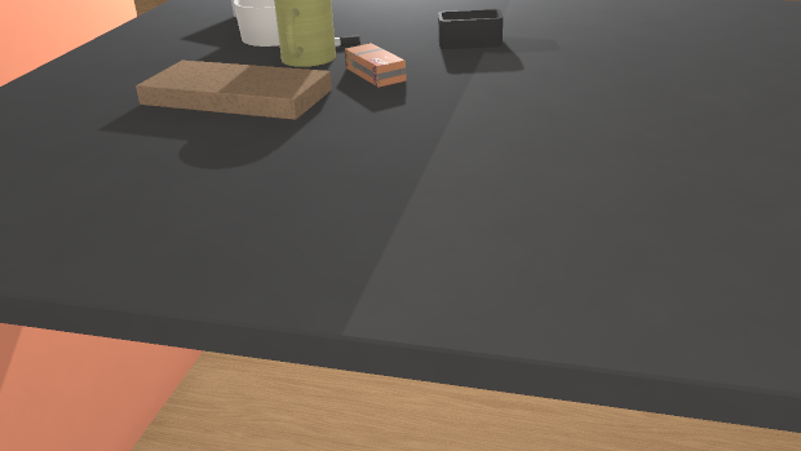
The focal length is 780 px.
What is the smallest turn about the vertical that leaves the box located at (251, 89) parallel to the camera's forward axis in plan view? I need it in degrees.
69 degrees
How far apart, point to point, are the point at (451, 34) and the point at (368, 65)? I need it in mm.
159 millimeters
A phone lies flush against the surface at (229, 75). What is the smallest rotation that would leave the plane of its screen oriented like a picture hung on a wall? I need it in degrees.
90 degrees
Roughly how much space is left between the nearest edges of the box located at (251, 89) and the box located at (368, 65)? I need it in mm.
48 millimeters
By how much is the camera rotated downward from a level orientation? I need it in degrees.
30 degrees
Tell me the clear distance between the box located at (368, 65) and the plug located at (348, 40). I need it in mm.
80 millimeters
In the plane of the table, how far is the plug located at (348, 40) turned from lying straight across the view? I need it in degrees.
9 degrees
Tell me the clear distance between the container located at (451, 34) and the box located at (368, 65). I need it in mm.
102 millimeters
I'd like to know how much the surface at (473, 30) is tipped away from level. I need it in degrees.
90 degrees
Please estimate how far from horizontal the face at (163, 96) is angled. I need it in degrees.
90 degrees
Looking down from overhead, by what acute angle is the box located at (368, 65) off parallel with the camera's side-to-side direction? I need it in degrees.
61 degrees
